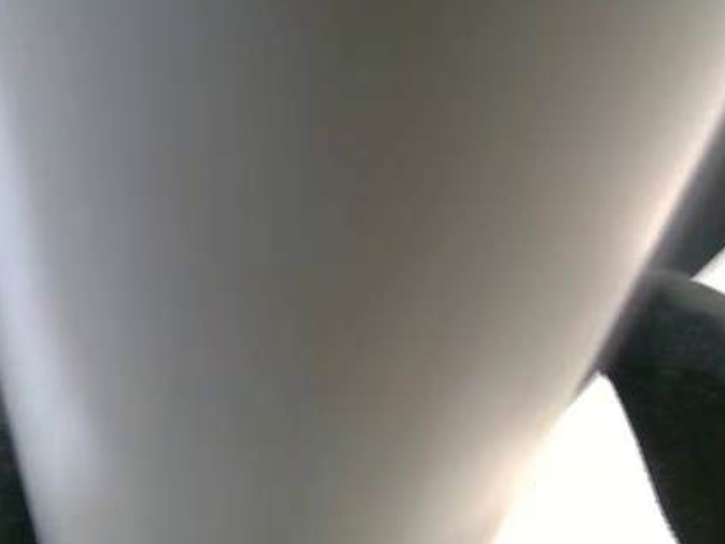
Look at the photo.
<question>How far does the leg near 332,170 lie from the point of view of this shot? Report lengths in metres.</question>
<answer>0.043 metres or so.</answer>
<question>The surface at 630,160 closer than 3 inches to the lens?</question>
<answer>Yes</answer>
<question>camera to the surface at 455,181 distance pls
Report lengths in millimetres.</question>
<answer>The camera is 44 millimetres from the surface at 455,181.</answer>
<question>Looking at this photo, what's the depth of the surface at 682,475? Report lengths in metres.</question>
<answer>The depth is 0.077 metres.</answer>
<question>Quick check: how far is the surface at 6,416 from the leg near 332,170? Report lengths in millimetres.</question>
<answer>41 millimetres or so.</answer>
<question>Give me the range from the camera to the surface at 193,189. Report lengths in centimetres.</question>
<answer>Somewhere near 4.4 centimetres.</answer>
